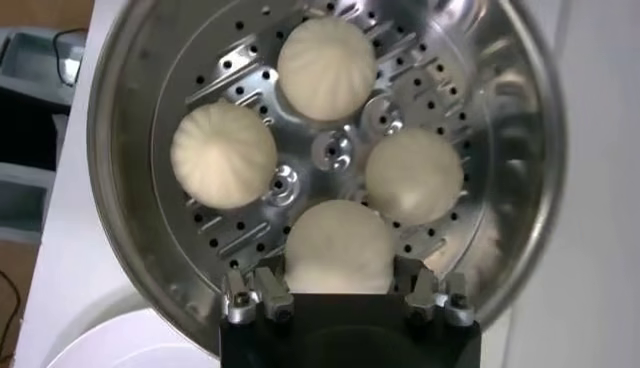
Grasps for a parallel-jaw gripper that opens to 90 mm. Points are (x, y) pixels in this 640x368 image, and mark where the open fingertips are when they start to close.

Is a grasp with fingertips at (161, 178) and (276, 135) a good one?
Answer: No

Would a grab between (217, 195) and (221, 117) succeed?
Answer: No

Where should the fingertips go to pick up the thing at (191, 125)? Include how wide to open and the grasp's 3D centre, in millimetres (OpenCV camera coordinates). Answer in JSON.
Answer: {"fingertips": [[200, 212], [253, 101]], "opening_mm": 90, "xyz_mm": [-71, -21, 241]}

